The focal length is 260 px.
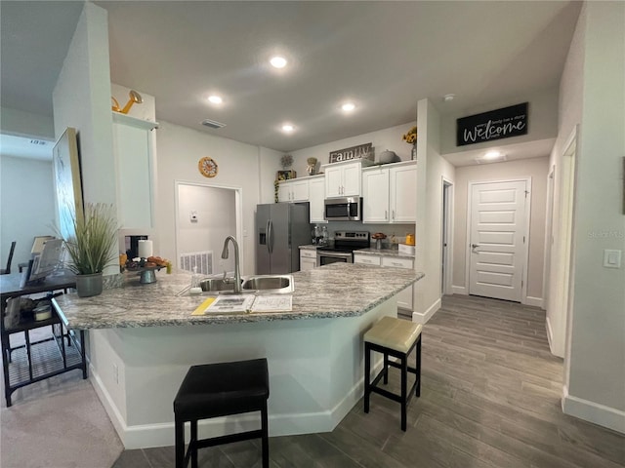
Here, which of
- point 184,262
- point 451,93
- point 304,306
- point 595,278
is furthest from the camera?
point 184,262

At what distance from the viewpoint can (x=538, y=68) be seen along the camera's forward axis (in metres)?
2.57

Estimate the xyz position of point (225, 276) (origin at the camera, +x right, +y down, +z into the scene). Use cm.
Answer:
(-70, 34, 206)

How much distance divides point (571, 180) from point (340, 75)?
2.50m

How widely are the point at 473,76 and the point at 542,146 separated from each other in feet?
5.05

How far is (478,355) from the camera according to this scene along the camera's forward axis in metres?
2.65

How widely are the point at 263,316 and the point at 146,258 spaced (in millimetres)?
1483

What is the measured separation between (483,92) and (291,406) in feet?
12.4

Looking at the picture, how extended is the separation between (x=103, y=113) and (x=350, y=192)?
10.9ft

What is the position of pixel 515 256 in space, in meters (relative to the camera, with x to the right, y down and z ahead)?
(3.34, 0.38, 4.23)

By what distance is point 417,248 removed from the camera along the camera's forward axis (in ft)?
11.1

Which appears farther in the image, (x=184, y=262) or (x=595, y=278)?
(x=184, y=262)

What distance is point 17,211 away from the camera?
550 cm

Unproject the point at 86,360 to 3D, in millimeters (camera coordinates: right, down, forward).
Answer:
(-2025, 1133, 2303)

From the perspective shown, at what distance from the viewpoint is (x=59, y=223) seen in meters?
3.12

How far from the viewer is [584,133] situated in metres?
1.74

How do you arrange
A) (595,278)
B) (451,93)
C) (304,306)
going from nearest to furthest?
(304,306) < (595,278) < (451,93)

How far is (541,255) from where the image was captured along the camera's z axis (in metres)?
4.02

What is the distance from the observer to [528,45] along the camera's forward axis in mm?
2221

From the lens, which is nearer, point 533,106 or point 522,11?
point 522,11

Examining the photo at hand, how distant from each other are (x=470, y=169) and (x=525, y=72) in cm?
204

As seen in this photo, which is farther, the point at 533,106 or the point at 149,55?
the point at 533,106

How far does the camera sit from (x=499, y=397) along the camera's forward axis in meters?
2.03
